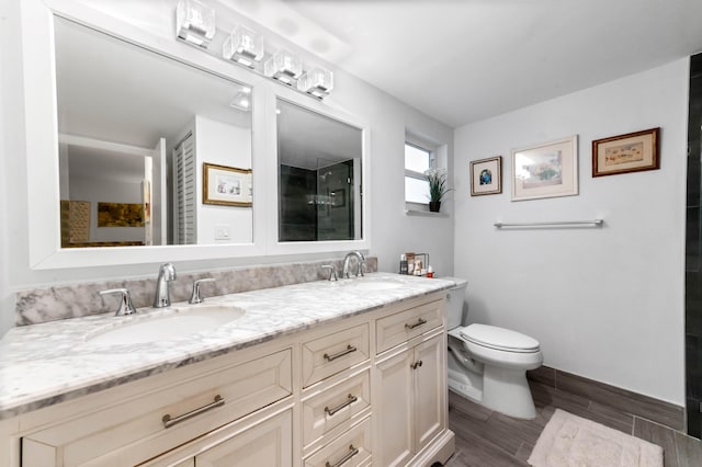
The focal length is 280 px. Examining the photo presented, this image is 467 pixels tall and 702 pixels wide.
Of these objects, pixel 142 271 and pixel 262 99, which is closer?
pixel 142 271

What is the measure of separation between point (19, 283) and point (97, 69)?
755 millimetres

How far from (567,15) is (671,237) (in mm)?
1464

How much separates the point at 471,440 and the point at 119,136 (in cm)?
226

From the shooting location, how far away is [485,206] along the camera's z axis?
2.54 m

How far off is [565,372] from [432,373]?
1.41 meters

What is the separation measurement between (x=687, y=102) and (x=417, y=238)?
5.87 feet

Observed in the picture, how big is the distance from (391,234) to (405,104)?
3.44 feet

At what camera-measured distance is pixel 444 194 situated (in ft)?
8.80

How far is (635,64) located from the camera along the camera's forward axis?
1723mm

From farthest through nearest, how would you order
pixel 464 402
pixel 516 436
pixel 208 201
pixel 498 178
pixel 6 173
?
1. pixel 498 178
2. pixel 464 402
3. pixel 516 436
4. pixel 208 201
5. pixel 6 173

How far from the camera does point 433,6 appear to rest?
50.0 inches

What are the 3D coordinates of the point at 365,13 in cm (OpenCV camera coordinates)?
(7, -104, 131)

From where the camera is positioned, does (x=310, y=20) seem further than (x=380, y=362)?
Yes

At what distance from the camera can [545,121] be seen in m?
2.20

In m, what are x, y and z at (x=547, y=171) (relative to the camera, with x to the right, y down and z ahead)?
(1.55, -0.49, 2.19)

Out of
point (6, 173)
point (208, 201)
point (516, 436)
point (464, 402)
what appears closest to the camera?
point (6, 173)

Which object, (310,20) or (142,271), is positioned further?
(310,20)

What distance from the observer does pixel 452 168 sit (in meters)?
2.74

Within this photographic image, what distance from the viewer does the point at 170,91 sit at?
1147mm

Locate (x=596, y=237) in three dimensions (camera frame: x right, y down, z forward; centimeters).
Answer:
(175, 3, 198)

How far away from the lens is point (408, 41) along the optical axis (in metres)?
1.51

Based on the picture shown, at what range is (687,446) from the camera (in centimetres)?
150
